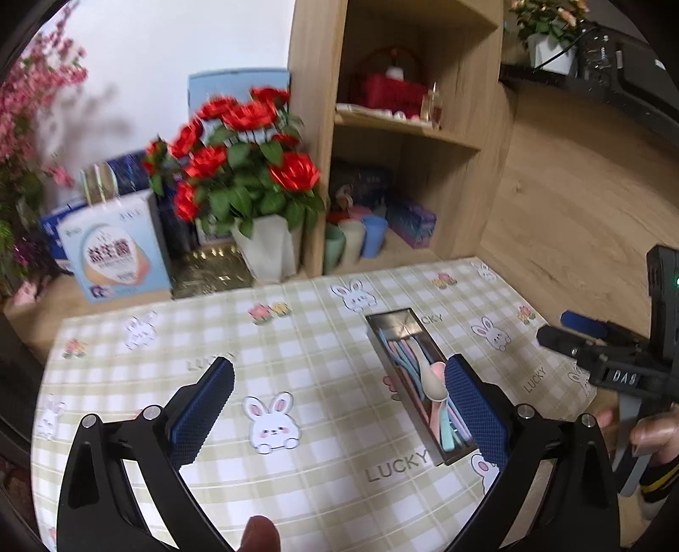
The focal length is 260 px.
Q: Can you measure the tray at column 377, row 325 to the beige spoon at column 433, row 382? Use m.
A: Roughly 0.147 metres
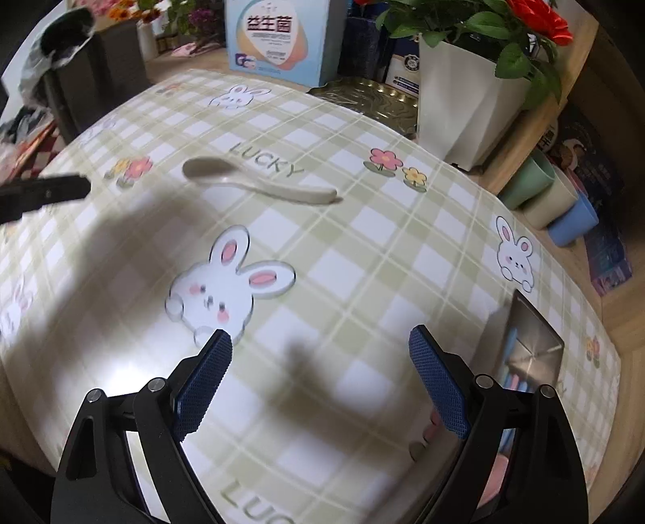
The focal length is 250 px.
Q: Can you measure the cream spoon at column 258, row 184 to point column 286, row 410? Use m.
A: Roughly 0.197 metres
